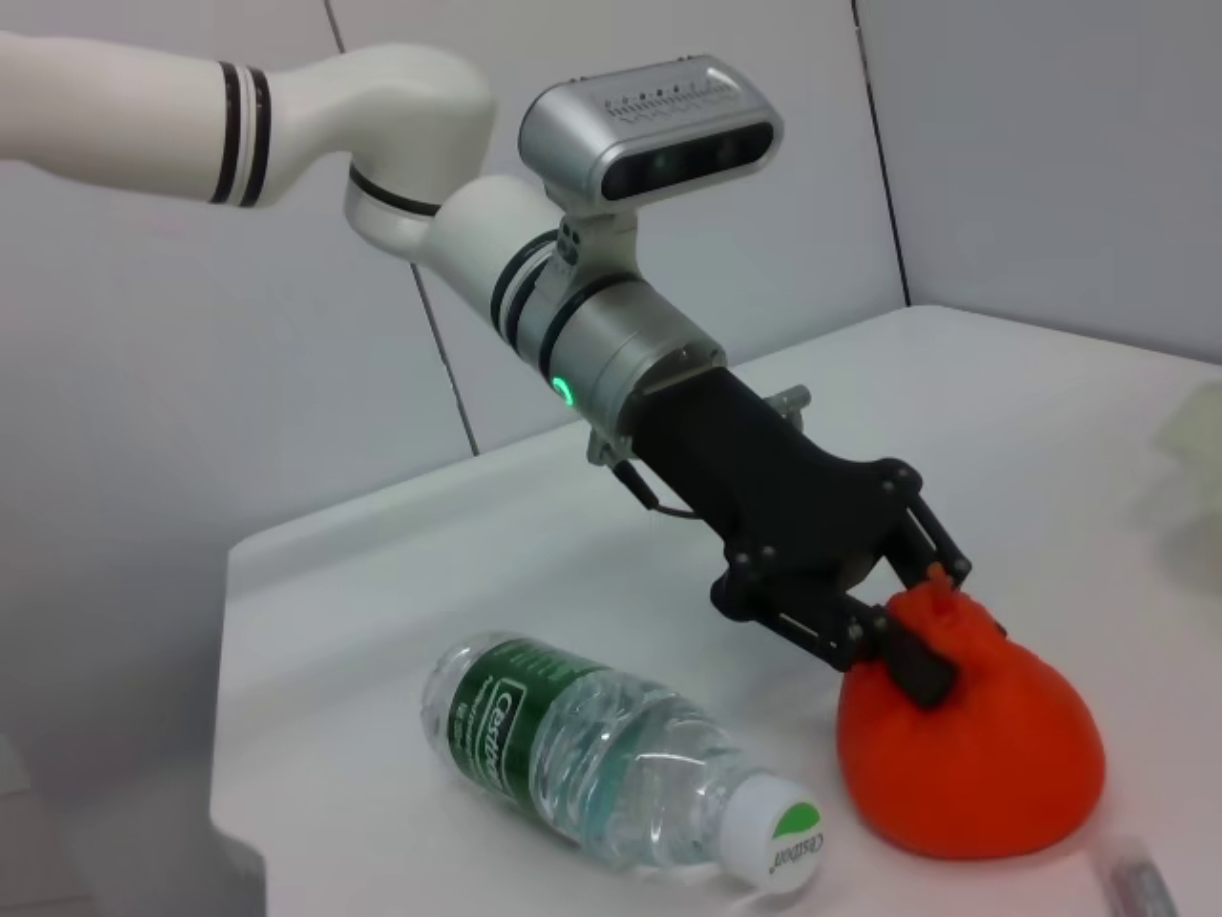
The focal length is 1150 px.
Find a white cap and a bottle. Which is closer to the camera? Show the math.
White cap: at (770, 839), depth ≈ 34.4 cm
Bottle: at (596, 749), depth ≈ 38.6 cm
Compare the depths: 34.4 < 38.6
Closer to the camera: white cap
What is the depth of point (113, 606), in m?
0.858
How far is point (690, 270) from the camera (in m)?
0.941
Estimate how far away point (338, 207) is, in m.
0.838
